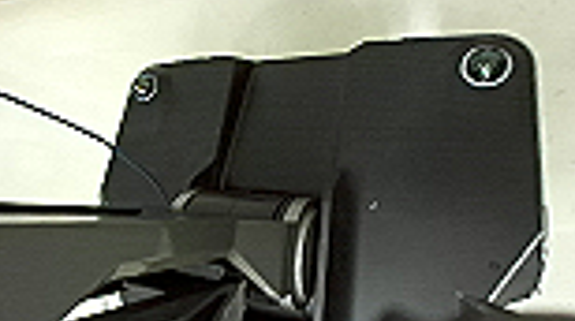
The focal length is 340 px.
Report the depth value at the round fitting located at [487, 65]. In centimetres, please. In this image, the depth of the round fitting located at [487, 65] is roughly 39.5 centimetres.
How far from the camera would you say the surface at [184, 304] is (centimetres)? In camera coordinates, the surface at [184, 304] has a depth of 22.1 centimetres.
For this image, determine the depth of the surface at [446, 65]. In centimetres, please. From the viewpoint of this photo, the surface at [446, 65] is 41.8 centimetres away.
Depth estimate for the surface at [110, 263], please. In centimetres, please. The camera is separated from the surface at [110, 263] by 18.7 centimetres.
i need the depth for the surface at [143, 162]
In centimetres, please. The image puts the surface at [143, 162] at a depth of 57.4 centimetres.
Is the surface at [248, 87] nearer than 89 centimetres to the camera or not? yes
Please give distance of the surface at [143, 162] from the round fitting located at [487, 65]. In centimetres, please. A string stretched from the surface at [143, 162] to the round fitting located at [487, 65] would measure 52.5 centimetres.
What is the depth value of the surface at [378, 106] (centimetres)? The surface at [378, 106] has a depth from the camera of 43.4 centimetres.
